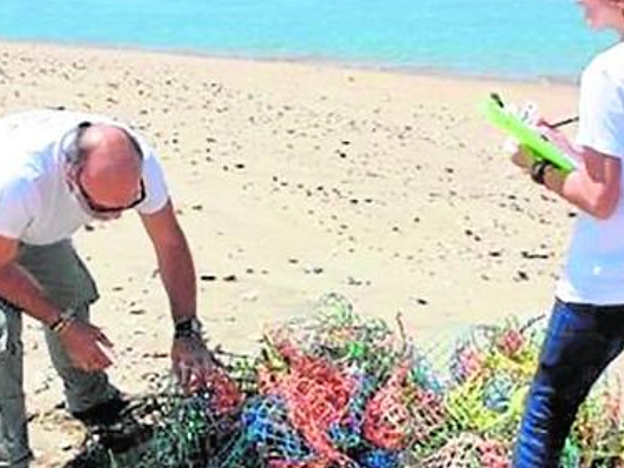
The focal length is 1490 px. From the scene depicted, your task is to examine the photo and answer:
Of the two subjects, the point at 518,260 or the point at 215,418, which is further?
the point at 518,260

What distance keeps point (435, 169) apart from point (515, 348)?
5998mm

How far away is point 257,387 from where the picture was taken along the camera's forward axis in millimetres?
4434

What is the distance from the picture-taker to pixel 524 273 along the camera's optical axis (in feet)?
25.2

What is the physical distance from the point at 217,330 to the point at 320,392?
211 centimetres

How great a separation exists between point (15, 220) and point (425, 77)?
50.4 ft

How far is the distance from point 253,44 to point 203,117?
12791mm

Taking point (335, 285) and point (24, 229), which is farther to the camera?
point (335, 285)

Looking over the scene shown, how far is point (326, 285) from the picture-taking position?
7.26m

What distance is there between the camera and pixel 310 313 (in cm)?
656

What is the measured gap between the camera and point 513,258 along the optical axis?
315 inches

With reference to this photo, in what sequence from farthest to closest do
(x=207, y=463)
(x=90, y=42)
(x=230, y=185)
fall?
(x=90, y=42), (x=230, y=185), (x=207, y=463)

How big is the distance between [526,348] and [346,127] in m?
8.18

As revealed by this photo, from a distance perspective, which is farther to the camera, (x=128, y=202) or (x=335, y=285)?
(x=335, y=285)

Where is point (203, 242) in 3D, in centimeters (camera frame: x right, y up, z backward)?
(-58, -4, -808)

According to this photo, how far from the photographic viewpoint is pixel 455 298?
7089 millimetres

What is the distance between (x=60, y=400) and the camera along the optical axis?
5.47 m

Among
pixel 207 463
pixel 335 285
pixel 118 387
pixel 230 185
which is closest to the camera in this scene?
pixel 207 463

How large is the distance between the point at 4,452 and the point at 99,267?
10.4 feet

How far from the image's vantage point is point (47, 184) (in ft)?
13.5

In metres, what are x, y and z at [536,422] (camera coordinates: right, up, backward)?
(0.58, -0.48, -3.83)

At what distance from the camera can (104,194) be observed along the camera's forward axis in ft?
12.8

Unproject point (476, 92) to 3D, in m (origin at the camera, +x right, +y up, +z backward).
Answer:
(1.88, 1.62, -17.01)
